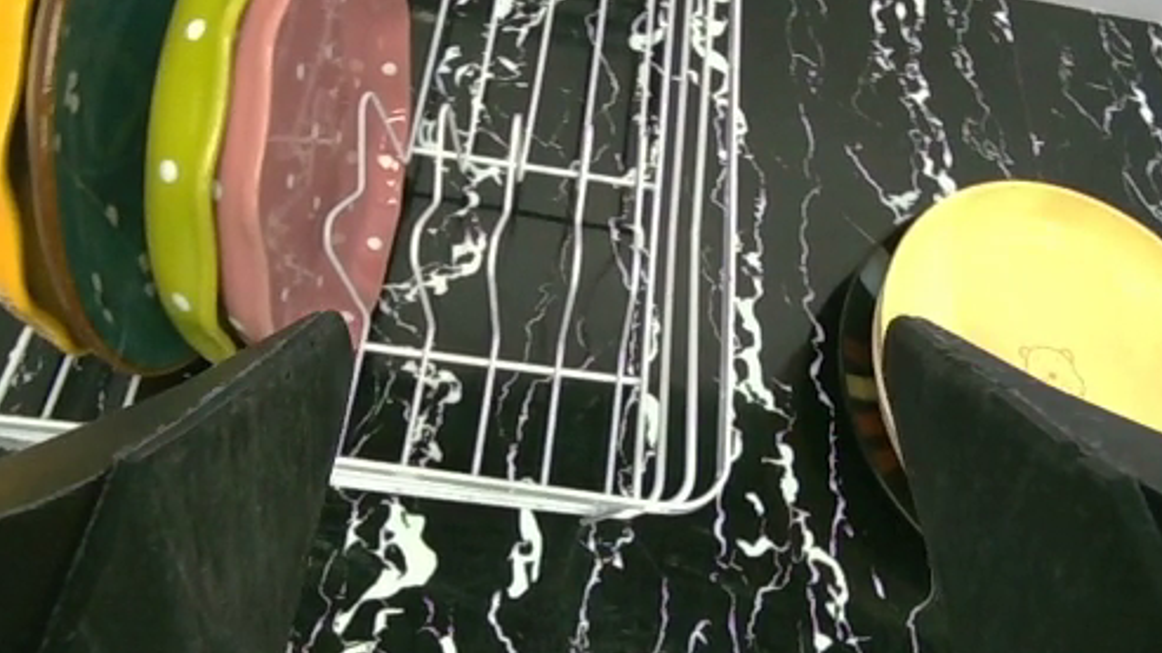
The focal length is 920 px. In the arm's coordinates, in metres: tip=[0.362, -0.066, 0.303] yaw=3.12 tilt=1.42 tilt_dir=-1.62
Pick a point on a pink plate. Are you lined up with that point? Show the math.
Pink plate: at (326, 34)
Going straight down, the gripper lands at: (494, 616)
Gap right in the picture ≈ -0.090 m
Gap up in the picture ≈ 0.179 m
Picture right, in the arm's axes = (cos(yaw), sin(yaw)) = (cos(3.12), sin(3.12)) = (-1.000, 0.022)
Picture up, in the arm's axes = (-sin(yaw), cos(yaw)) = (-0.022, -1.000)
Move = gap right · picture right + gap up · picture up = -0.090 · (-1.000, 0.022) + 0.179 · (-0.022, -1.000) = (0.086, -0.181) m
Goal = tip + move = (0.362, -0.066) + (0.086, -0.181) = (0.448, -0.247) m
Length of the move = √(0.086² + (-0.181)²) = 0.200 m
Lined up (within 0.02 m)? 0.200 ≥ 0.02, so no
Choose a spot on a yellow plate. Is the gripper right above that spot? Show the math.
Yellow plate: at (1033, 269)
Going straight down, the gripper lands at: (494, 616)
Gap right in the picture ≈ 0.255 m
Gap up in the picture ≈ 0.166 m
Picture right, in the arm's axes = (cos(yaw), sin(yaw)) = (cos(3.12), sin(3.12)) = (-1.000, 0.022)
Picture up, in the arm's axes = (-sin(yaw), cos(yaw)) = (-0.022, -1.000)
Move = gap right · picture right + gap up · picture up = 0.255 · (-1.000, 0.022) + 0.166 · (-0.022, -1.000) = (-0.259, -0.160) m
Goal = tip + move = (0.362, -0.066) + (-0.259, -0.160) = (0.103, -0.226) m
Length of the move = √((-0.259)² + (-0.160)²) = 0.304 m
Lined up (within 0.02 m)? 0.304 ≥ 0.02, so no
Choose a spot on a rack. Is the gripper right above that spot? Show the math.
Rack: at (545, 364)
Going straight down, the gripper lands at: (494, 616)
Gap right in the picture ≈ 0.015 m
Gap up in the picture ≈ 0.116 m
Picture right, in the arm's axes = (cos(yaw), sin(yaw)) = (cos(3.12), sin(3.12)) = (-1.000, 0.022)
Picture up, in the arm's axes = (-sin(yaw), cos(yaw)) = (-0.022, -1.000)
Move = gap right · picture right + gap up · picture up = 0.015 · (-1.000, 0.022) + 0.116 · (-0.022, -1.000) = (-0.018, -0.116) m
Goal = tip + move = (0.362, -0.066) + (-0.018, -0.116) = (0.344, -0.182) m
Length of the move = √((-0.018)² + (-0.116)²) = 0.117 m
Lined up (within 0.02 m)? 0.117 ≥ 0.02, so no
